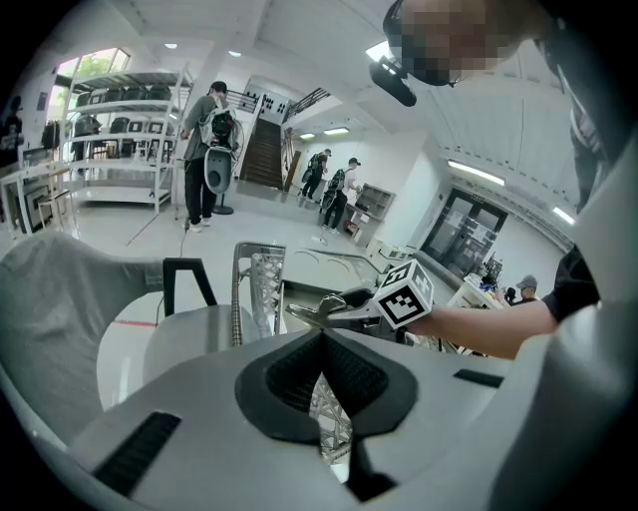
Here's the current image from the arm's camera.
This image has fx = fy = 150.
Let me know the depth of pixel (x=257, y=212).
Options: 1.0 ft | 8.7 ft | 2.0 ft | 4.2 ft

8.7 ft

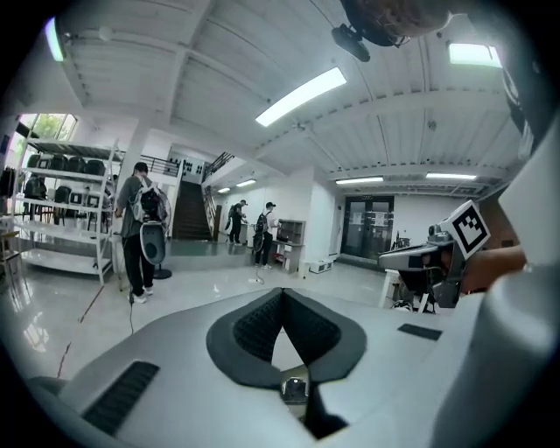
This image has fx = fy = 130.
Let me know the depth of pixel (x=365, y=122).
Options: 0.8 ft | 5.2 ft | 1.4 ft | 2.7 ft

5.2 ft

